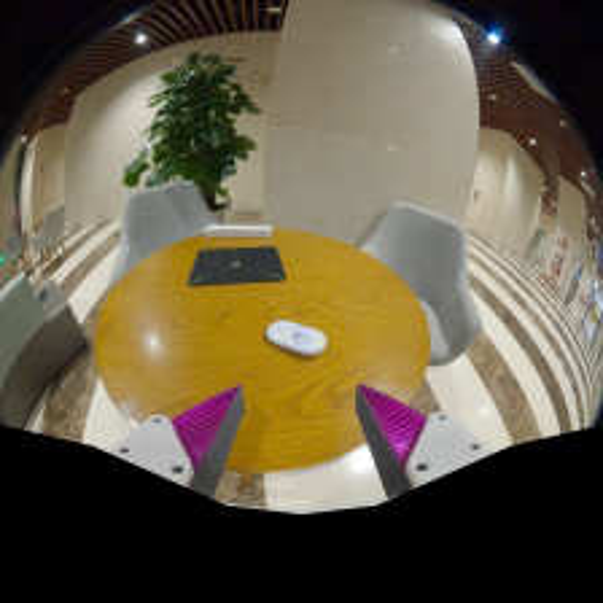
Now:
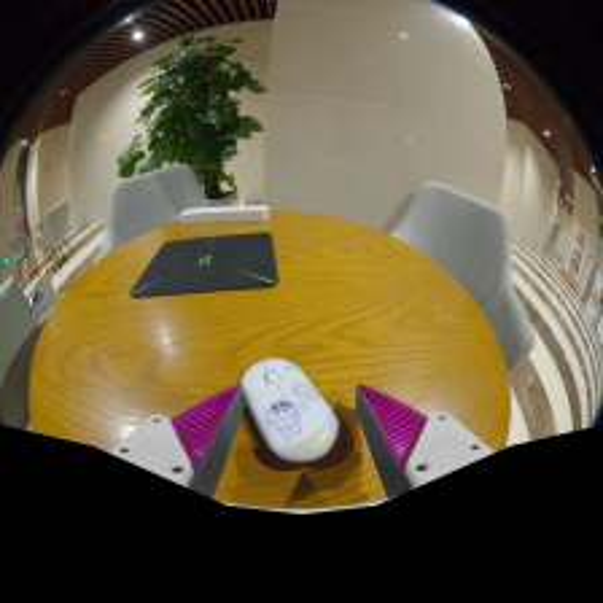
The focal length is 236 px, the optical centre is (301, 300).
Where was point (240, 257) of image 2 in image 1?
[259, 262]
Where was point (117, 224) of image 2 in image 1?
[132, 232]
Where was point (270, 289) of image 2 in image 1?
[282, 282]
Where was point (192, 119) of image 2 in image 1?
[195, 137]
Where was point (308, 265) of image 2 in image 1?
[302, 268]
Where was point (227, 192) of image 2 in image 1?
[221, 203]
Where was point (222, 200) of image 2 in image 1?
[217, 211]
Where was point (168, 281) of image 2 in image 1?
[213, 276]
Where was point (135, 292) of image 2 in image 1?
[191, 282]
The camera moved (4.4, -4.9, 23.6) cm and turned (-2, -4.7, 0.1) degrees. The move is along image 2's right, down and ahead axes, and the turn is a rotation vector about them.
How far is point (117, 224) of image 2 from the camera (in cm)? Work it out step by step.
In image 1: (132, 232)
Lens distortion: too large to triangulate
Depth by eye ≈ 82.3 cm
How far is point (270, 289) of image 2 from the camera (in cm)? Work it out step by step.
In image 1: (282, 282)
Lens distortion: small
Corrected for the turn = (282, 282) rotated by (2, 4.7, -0.1) degrees = (301, 274)
Shift in x = 301 - 270 = 31 px
Pixels from centre = 301 - 301 = 0 px
Depth = (focal length · move right - pixels from centre · move ahead) / shift = (236 · 4.4 - 0 · 23.6) / 31 = (1038.4 - 0) / 31 = 1038.4 / 31 = 33.5 cm
